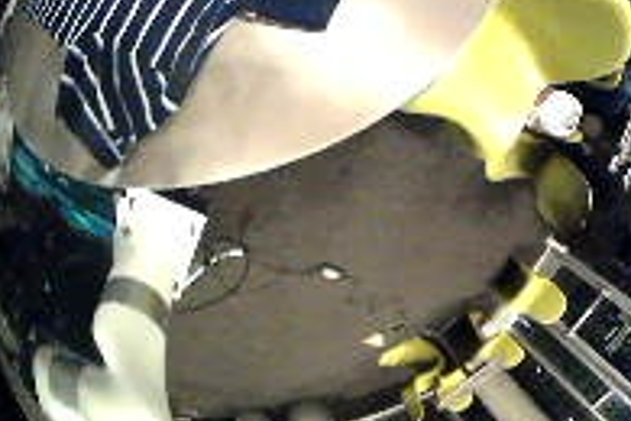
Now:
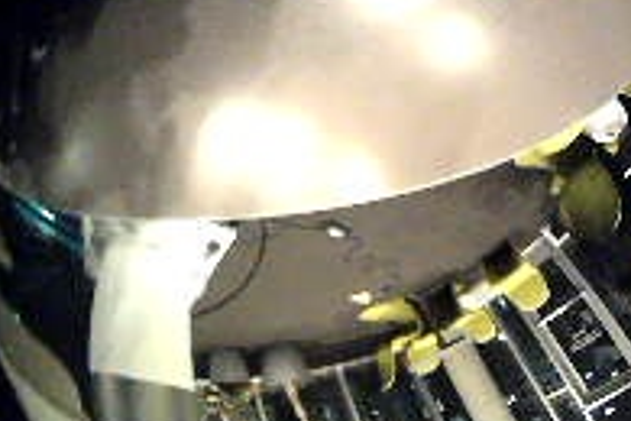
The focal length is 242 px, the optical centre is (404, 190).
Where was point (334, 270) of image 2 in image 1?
[340, 314]
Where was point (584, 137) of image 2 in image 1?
[540, 135]
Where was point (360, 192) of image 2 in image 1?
[247, 168]
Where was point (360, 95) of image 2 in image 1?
[232, 122]
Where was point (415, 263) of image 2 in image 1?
[421, 297]
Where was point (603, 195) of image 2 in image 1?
[574, 183]
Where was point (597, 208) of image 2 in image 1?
[572, 197]
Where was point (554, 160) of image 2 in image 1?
[525, 166]
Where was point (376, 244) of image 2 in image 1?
[376, 282]
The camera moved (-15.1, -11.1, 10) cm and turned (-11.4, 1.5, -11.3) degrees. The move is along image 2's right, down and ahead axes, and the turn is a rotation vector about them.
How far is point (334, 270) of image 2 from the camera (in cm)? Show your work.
In image 1: (340, 314)
Lens distortion: too large to triangulate
Depth by eye ≈ 160.1 cm
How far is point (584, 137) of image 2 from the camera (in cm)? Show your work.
In image 1: (540, 135)
Lens distortion: too large to triangulate
Depth by eye ≈ 135.0 cm
